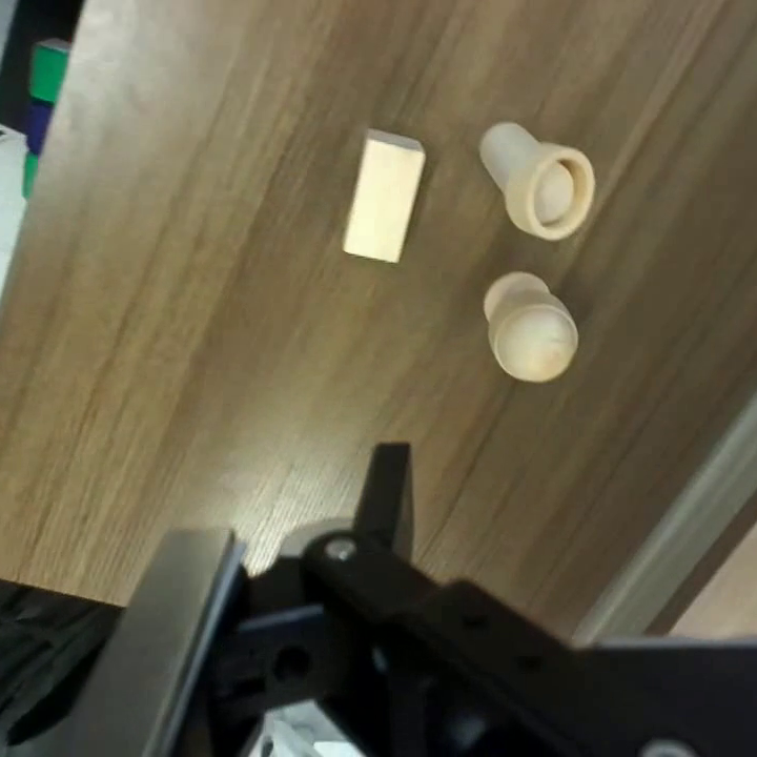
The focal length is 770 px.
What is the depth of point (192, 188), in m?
0.409
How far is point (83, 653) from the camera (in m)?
1.093
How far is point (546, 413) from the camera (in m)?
0.513
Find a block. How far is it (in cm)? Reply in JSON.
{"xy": [391, 154], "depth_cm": 38.7}
